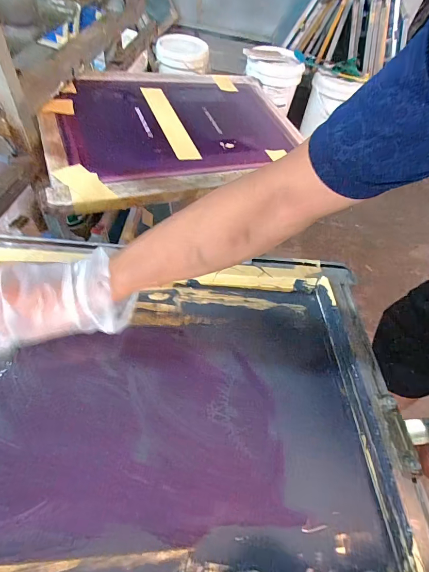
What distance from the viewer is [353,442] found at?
0.371 m

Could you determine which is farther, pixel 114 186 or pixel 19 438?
pixel 114 186

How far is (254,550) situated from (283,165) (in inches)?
13.91

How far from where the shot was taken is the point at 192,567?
286 mm

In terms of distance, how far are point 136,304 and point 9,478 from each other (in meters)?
0.212

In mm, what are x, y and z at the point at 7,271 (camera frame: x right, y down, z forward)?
(-204, -15, 300)

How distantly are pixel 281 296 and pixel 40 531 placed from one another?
37.4 cm

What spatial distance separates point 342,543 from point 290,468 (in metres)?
0.077

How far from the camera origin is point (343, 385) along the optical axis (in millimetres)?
401

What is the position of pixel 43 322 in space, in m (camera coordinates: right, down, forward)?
(-0.175, 0.037, 0.313)

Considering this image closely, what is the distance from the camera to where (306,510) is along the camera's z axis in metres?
0.331

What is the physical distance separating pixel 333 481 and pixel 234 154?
1.807ft

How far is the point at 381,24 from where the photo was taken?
1884 millimetres

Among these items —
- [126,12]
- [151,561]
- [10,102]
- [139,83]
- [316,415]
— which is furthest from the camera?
[126,12]

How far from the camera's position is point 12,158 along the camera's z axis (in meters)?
0.474

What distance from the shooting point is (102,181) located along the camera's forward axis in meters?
0.489

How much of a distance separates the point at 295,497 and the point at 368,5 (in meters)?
2.496

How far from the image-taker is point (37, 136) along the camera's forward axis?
1.637 feet

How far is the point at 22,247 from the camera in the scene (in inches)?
15.30

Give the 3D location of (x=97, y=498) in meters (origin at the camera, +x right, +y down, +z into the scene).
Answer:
(-0.109, 0.197, 0.295)

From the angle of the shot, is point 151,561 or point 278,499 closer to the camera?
point 151,561

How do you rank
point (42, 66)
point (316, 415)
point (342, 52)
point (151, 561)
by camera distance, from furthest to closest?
point (342, 52) > point (42, 66) > point (316, 415) > point (151, 561)

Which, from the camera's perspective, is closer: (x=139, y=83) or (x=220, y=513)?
(x=220, y=513)
